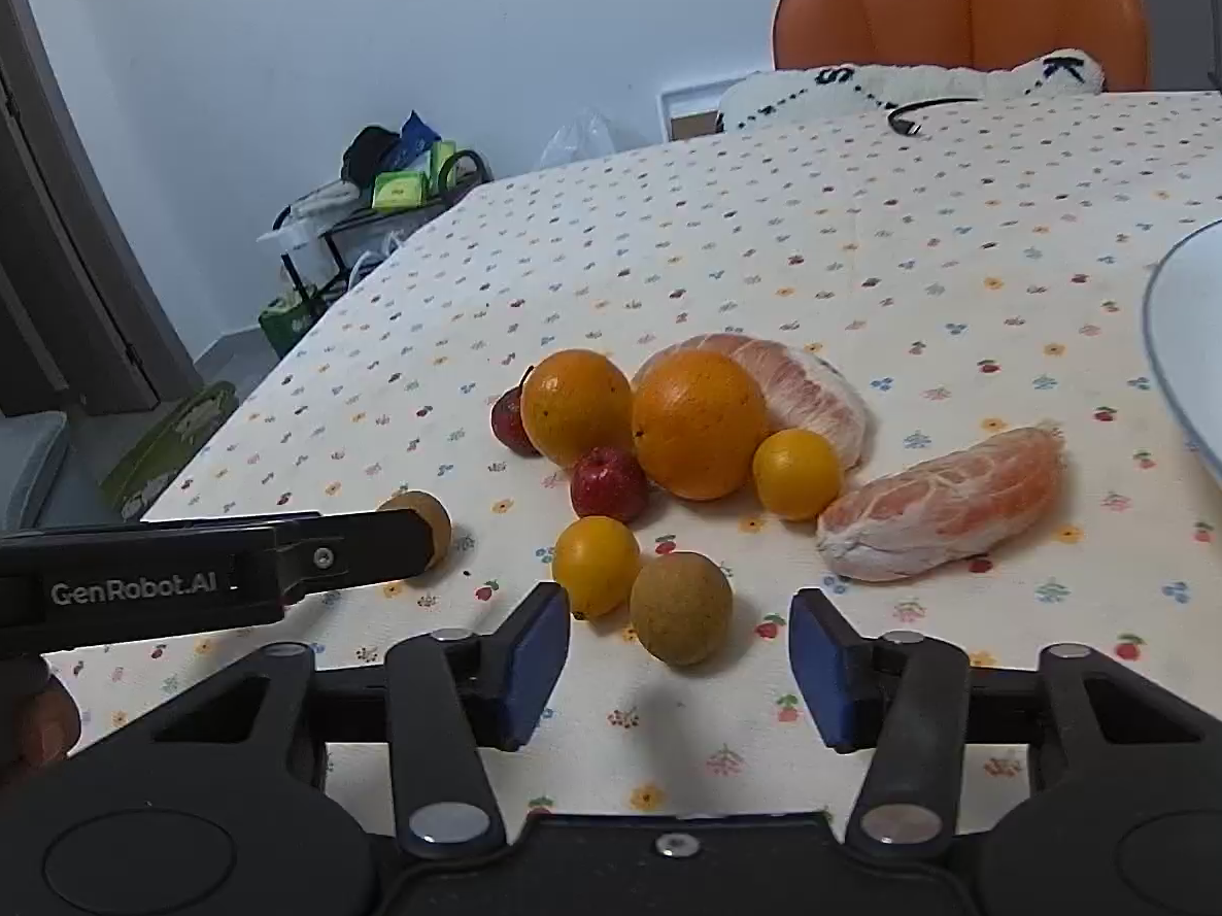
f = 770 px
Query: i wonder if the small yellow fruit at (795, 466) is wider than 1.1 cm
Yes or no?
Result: Yes
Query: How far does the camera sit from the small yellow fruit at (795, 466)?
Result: About 20.5 cm
